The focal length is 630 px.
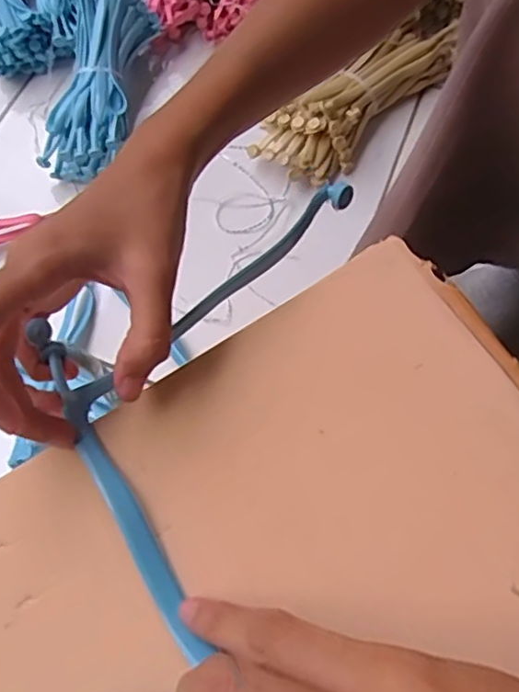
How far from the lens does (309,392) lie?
27.0cm

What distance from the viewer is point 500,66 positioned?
239mm

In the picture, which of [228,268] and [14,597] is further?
[228,268]

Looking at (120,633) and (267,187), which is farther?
(267,187)

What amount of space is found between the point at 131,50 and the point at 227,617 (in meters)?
0.54

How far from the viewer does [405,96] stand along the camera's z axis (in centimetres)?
60.9

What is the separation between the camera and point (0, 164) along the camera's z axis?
61.0 cm

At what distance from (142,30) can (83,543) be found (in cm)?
51.9

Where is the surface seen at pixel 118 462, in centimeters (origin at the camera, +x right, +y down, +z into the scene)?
(-5.8, 4.6, 25.7)

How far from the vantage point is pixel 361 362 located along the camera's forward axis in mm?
273

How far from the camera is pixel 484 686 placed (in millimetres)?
173

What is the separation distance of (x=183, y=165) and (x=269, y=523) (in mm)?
148

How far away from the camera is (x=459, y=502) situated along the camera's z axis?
10.12 inches

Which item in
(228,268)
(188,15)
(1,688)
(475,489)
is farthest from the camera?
(188,15)

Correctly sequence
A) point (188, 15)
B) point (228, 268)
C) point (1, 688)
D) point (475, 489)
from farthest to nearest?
point (188, 15) > point (228, 268) > point (475, 489) > point (1, 688)

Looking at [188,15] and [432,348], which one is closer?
[432,348]

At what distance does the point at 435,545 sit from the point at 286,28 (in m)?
0.23

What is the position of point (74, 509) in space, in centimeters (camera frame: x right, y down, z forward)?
(-7.3, 6.3, 25.0)

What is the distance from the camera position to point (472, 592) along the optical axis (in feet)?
0.80

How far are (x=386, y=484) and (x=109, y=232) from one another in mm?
146

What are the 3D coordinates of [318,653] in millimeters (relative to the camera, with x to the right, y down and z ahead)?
(15, 84, 188)

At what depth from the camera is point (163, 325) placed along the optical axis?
0.24 meters

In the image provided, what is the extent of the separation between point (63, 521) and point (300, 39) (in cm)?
23.5
